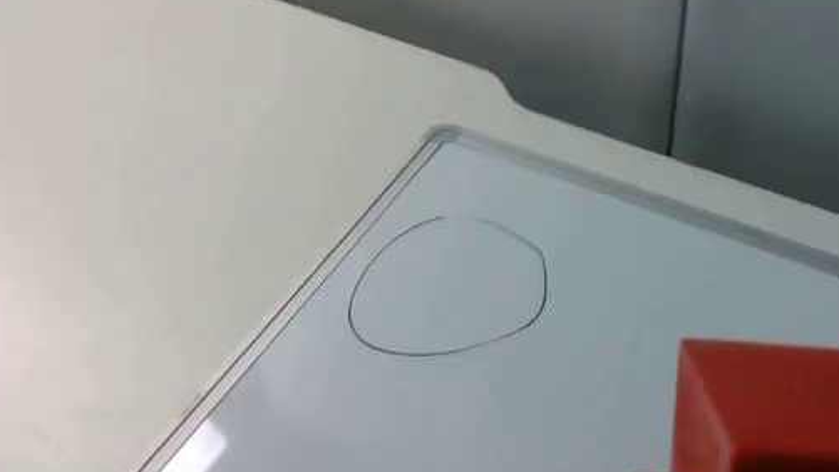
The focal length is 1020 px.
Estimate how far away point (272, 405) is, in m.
0.63
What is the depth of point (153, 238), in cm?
73.3
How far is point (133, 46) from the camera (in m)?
0.89
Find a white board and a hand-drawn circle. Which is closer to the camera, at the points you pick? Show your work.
White board: pixel (412, 466), depth ≈ 59.8 cm
Hand-drawn circle: pixel (454, 285), depth ≈ 68.8 cm
Compare the depths: 59.8 < 68.8
Closer: white board
